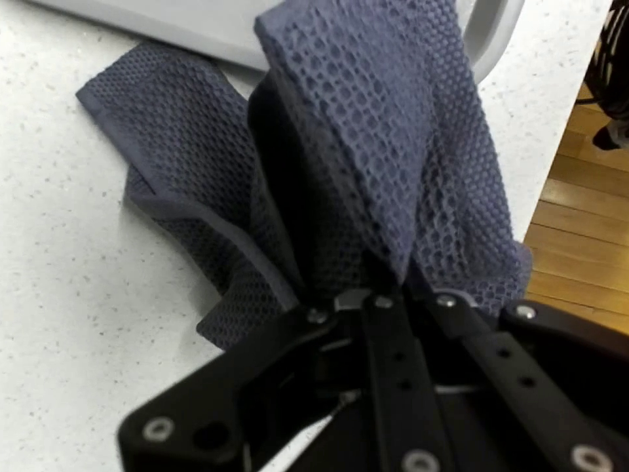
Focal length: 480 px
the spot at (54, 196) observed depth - 28.8 cm
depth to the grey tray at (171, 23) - 25.1 cm
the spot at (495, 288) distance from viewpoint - 17.3 cm
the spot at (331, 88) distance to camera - 13.1 cm
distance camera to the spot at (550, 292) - 126.0 cm
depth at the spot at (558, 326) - 11.4 cm
